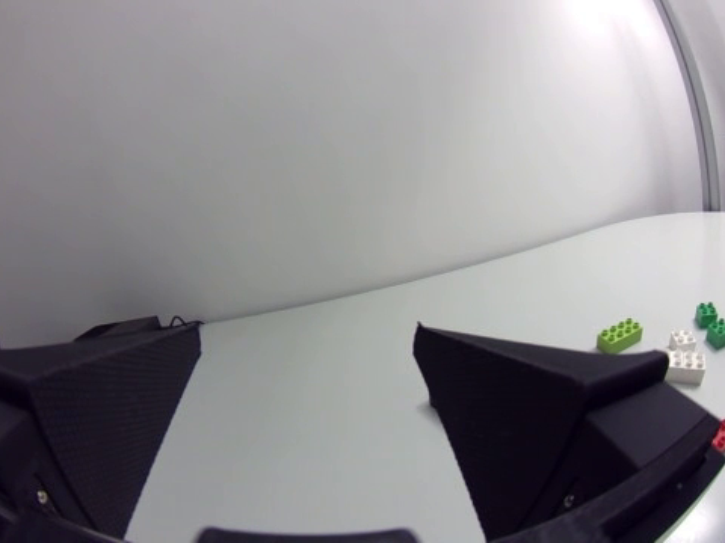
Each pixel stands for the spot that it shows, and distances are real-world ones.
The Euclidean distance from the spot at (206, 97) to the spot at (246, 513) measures 0.801 meters.
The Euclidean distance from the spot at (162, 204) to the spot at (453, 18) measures 0.866 meters.
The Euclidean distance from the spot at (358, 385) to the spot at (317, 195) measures 0.457 meters.
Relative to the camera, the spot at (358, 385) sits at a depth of 0.440 meters.
